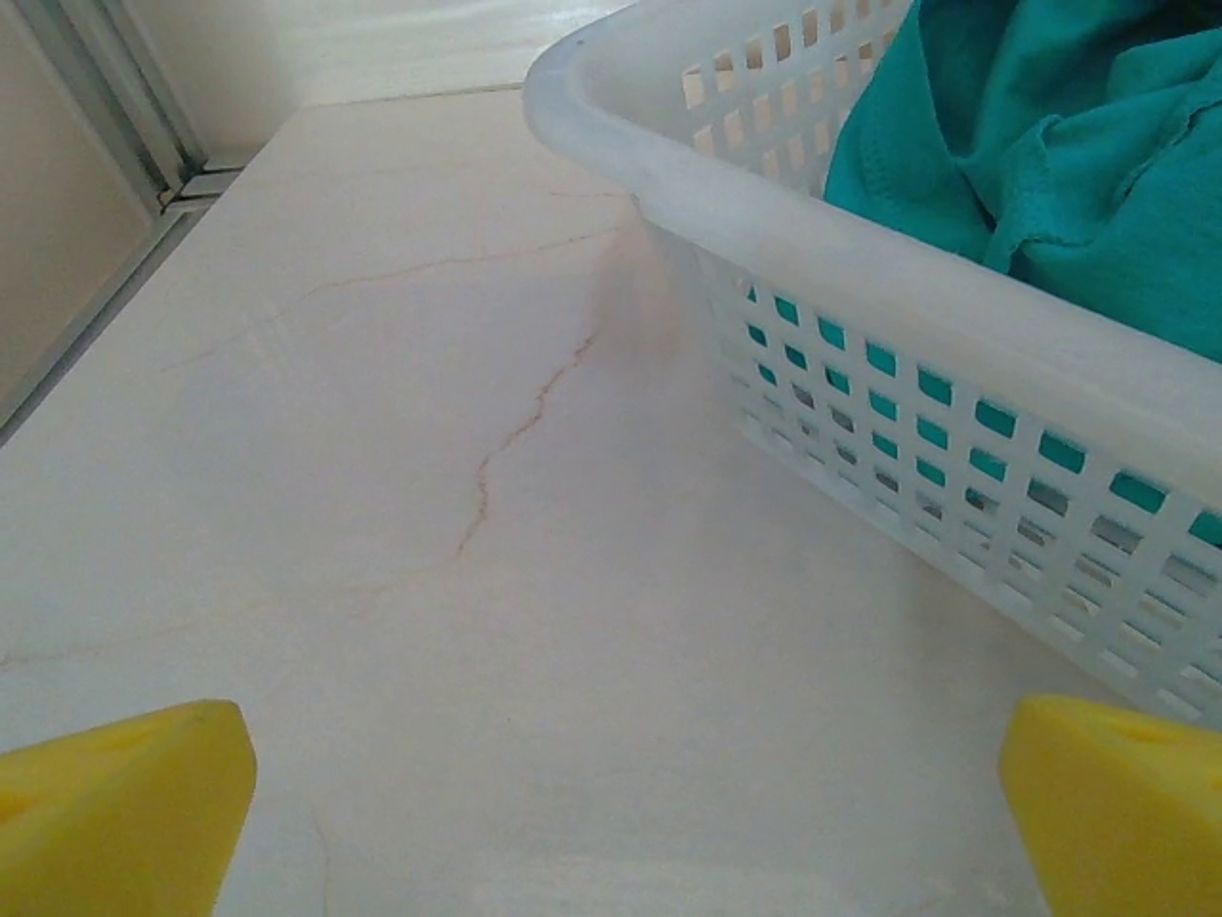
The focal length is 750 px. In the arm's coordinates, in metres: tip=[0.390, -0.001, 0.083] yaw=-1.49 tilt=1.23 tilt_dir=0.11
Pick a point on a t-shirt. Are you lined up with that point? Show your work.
T-shirt: at (1070, 155)
Where the gripper would land, going straight down: (661, 891)
Offset right in the picture: about 0.091 m
Offset up in the picture: about 0.102 m
Picture right, in the arm's axes = (cos(yaw), sin(yaw)) = (cos(-1.49), sin(-1.49)) = (0.081, -0.997)
Picture up, in the arm's axes = (-sin(yaw), cos(yaw)) = (0.997, 0.081)
Move = offset right * picture right + offset up * picture up = 0.091 * (0.081, -0.997) + 0.102 * (0.997, 0.081) = (0.109, -0.082) m
New position = tip + move = (0.390, -0.001) + (0.109, -0.082) = (0.499, -0.083) m
Distance to move = sqrt(0.109^2 + (-0.082)^2) = 0.136 m
Lined up (within 0.02 m)? 0.136 >= 0.02, so no
